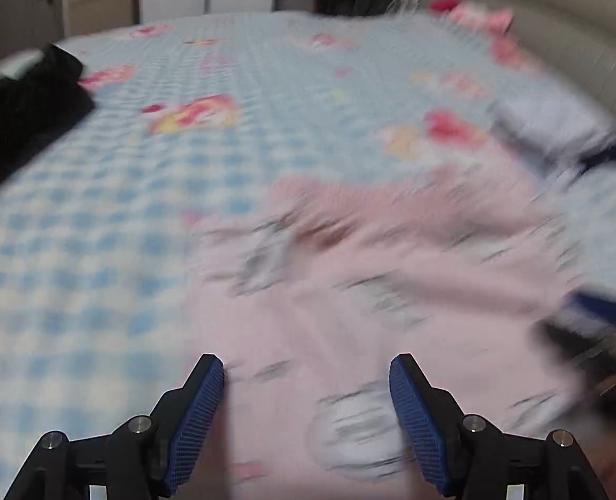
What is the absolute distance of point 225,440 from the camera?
10.1cm

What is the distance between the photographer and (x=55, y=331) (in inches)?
4.66

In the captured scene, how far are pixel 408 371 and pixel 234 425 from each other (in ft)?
0.217

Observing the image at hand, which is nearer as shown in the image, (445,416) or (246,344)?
(445,416)

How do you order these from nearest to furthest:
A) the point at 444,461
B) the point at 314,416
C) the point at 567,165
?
the point at 444,461
the point at 314,416
the point at 567,165

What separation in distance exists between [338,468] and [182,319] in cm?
9.4

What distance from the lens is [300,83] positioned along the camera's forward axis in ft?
1.377

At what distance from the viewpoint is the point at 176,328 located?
0.441 ft

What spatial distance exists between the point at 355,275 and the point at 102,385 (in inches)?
5.05

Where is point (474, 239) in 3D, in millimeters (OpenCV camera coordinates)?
(103, -8, 183)

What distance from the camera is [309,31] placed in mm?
794

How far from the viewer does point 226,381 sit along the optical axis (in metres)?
0.118

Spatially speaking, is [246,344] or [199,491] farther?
[246,344]

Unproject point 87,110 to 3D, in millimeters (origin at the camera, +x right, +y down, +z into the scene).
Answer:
(-280, -187, 318)

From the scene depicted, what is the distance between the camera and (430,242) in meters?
0.173

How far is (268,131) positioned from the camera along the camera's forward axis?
28.8 centimetres

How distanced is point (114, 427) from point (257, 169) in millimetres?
192

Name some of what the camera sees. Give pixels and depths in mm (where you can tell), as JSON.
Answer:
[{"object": "grey padded headboard", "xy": [575, 28]}, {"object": "blue checked bedspread", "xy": [112, 201], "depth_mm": 197}]
